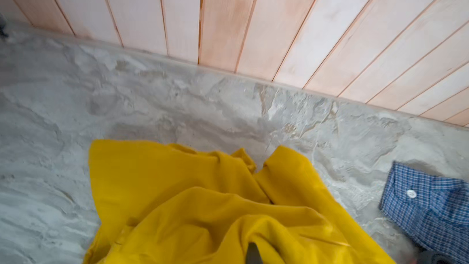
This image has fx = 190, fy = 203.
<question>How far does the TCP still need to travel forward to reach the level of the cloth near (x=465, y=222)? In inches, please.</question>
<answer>About 5.6 inches.</answer>
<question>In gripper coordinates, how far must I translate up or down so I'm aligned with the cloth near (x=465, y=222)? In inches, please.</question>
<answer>Down by 5.5 inches.</answer>
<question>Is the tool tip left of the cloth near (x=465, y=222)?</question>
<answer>yes</answer>
